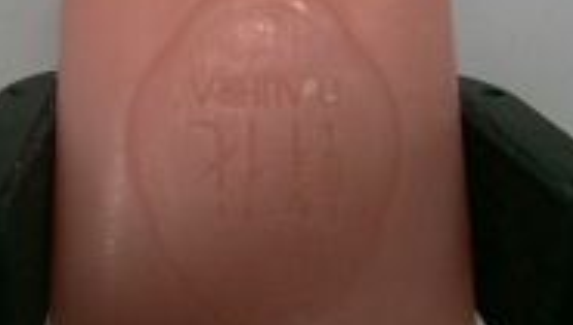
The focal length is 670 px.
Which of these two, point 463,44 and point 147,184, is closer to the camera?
point 147,184

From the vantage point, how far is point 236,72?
78mm

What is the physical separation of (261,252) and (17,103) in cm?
3.5

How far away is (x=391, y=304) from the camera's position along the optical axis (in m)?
0.082

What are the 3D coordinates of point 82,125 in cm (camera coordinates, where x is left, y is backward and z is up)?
(2.4, -7.7, 0.4)

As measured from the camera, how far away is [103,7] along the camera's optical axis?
7.7cm

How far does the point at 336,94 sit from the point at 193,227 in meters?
0.023

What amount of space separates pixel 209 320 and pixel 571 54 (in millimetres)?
81

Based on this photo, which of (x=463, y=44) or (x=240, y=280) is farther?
(x=463, y=44)

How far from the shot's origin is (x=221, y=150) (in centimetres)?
7.8

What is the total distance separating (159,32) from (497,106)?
1.73 inches

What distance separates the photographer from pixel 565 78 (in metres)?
0.122

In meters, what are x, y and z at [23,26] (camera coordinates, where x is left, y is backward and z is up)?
(0.043, -0.104, 0.022)

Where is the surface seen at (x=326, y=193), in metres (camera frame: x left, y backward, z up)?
(-0.004, -0.080, -0.003)

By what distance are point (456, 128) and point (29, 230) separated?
0.052 metres

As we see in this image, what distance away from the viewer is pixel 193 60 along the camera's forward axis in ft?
0.254

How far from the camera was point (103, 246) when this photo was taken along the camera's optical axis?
0.076 meters

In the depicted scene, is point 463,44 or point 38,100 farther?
point 463,44

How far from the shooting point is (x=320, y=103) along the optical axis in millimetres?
80

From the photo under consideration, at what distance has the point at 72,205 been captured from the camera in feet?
0.253
